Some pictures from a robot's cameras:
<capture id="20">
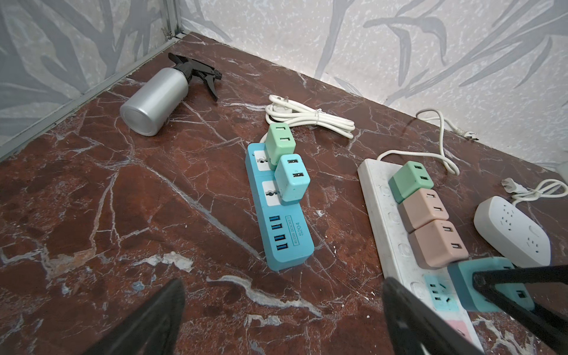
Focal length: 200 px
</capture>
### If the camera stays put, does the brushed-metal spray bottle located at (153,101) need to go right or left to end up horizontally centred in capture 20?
right

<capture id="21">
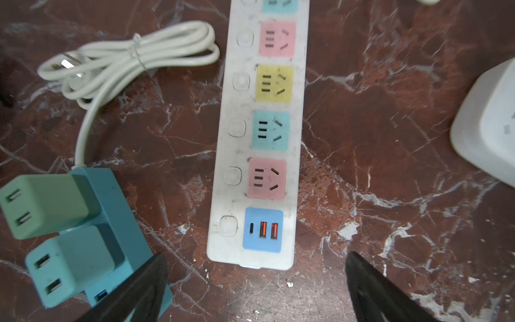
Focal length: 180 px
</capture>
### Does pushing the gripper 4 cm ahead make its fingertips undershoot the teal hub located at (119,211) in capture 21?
yes

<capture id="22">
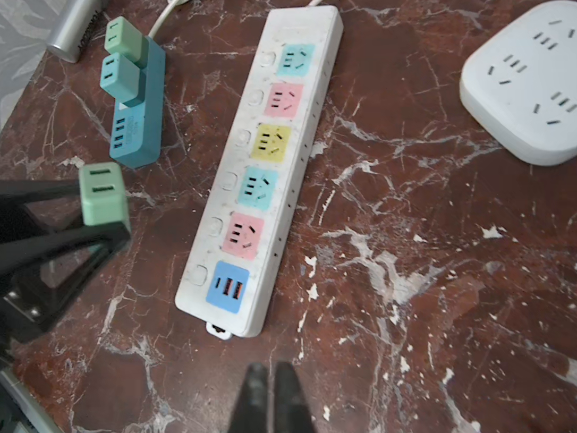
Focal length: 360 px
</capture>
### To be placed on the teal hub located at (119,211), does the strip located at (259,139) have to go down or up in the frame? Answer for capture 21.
down

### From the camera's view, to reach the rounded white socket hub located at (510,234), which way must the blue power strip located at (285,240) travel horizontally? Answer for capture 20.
right

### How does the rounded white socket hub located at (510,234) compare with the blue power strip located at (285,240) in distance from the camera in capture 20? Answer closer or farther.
farther

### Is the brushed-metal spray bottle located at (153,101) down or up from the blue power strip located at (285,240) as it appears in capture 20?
up

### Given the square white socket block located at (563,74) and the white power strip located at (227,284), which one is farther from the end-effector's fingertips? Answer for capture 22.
square white socket block

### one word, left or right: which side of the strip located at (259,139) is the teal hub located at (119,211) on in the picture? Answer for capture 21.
left

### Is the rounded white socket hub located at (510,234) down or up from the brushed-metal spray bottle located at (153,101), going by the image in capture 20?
down

